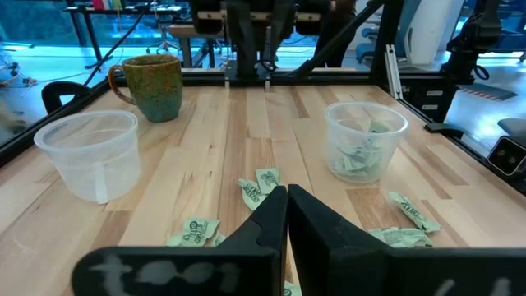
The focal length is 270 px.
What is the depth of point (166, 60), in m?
0.538
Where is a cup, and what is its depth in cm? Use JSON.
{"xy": [152, 71], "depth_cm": 46.9}
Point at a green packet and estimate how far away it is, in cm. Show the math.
Pixel: (424, 223)
Endpoints: (389, 192), (434, 230)
Size in pixels = sqrt((434 - 389)^2 + (230 - 192)^2) = 59 px
Real size ≈ 6.8 cm
Depth = focal length * real size / size in pixels = 270 * 6.8 / 59 = 31.1 cm
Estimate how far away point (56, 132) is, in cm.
31.4
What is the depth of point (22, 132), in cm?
46.1
